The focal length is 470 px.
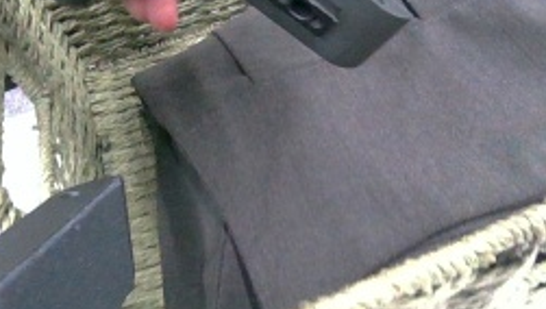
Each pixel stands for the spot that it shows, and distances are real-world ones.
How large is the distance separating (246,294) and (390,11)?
109 millimetres

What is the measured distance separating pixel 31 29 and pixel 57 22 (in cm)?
4.3

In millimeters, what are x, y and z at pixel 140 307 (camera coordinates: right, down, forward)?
(-62, 73, 228)

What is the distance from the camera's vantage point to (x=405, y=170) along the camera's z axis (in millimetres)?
161

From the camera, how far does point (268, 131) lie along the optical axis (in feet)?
0.646

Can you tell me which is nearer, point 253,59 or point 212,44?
point 253,59

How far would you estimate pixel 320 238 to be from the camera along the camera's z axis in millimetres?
152

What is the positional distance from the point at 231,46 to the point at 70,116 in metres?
0.090

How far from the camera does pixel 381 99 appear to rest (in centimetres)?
20.3

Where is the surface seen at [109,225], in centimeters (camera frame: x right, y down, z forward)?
(-2.8, 1.3, 8.6)

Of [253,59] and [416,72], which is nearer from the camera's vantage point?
[416,72]

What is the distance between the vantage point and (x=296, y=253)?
154 mm

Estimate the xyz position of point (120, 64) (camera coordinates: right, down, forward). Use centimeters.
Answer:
(-10.1, -6.1, 32.9)

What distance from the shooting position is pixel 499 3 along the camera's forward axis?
8.66 inches

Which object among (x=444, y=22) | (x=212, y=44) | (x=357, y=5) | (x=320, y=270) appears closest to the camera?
(x=357, y=5)

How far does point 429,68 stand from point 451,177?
75 millimetres

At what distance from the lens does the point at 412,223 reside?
14.2cm

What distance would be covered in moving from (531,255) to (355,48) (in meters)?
0.069

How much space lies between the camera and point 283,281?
0.151 metres

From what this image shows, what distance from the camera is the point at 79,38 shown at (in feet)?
1.015

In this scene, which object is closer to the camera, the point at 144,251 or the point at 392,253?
the point at 392,253

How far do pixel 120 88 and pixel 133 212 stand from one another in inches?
3.77

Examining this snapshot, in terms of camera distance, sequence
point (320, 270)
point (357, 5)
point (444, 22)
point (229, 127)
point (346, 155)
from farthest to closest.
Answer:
point (444, 22)
point (229, 127)
point (346, 155)
point (320, 270)
point (357, 5)
